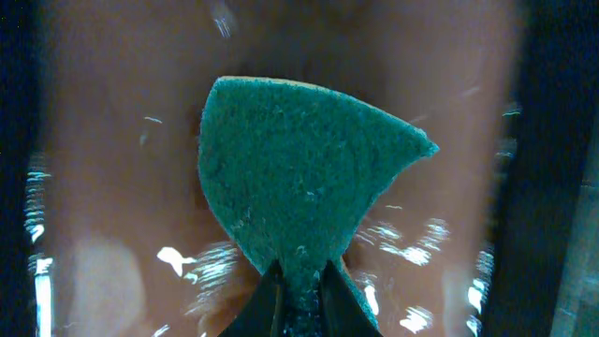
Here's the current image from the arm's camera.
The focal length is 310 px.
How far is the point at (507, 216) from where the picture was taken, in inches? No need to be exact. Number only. 5
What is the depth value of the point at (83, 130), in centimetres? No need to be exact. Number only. 10
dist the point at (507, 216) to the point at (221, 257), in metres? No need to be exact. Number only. 0.11
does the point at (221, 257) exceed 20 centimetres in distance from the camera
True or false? False.
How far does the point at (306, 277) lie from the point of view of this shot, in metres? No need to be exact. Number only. 0.08
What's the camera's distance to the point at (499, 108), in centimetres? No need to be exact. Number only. 12
